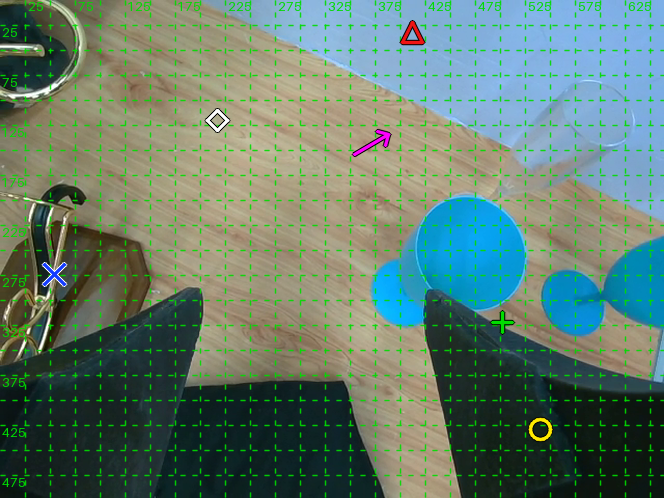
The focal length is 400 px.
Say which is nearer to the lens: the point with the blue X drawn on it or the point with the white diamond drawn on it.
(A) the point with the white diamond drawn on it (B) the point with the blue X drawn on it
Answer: (B) the point with the blue X drawn on it
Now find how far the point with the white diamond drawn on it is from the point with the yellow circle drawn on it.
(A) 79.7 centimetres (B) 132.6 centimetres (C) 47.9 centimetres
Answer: (C) 47.9 centimetres
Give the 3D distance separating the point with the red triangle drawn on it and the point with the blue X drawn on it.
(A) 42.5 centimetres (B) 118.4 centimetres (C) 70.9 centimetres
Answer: (A) 42.5 centimetres
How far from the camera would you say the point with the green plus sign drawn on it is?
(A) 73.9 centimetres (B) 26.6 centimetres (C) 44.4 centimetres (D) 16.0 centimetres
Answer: (C) 44.4 centimetres
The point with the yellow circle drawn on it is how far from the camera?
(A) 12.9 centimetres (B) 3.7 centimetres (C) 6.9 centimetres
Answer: (C) 6.9 centimetres
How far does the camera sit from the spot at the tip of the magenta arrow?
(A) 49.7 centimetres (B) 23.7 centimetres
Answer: (A) 49.7 centimetres
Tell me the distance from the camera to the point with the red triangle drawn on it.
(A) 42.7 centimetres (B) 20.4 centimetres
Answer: (A) 42.7 centimetres
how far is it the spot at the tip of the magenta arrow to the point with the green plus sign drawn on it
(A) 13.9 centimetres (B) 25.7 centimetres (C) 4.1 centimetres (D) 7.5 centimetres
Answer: (B) 25.7 centimetres
